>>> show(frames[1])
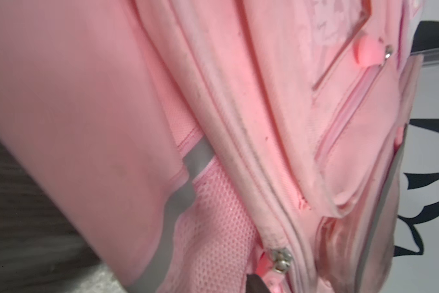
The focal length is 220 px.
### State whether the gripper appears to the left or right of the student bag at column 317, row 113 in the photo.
left

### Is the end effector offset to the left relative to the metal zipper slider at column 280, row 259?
yes

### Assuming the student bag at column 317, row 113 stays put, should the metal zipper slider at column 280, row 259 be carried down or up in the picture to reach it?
up

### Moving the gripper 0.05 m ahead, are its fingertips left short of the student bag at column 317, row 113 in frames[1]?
no

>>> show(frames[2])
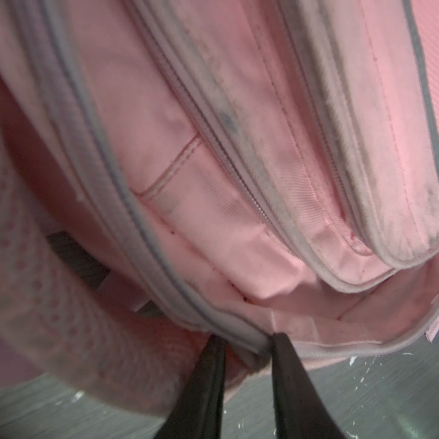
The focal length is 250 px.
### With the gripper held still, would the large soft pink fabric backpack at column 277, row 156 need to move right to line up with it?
no

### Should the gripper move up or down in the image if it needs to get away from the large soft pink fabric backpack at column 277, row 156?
down

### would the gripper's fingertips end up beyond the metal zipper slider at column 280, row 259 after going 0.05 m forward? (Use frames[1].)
yes

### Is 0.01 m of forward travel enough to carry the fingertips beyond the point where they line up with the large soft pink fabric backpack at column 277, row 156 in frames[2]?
no

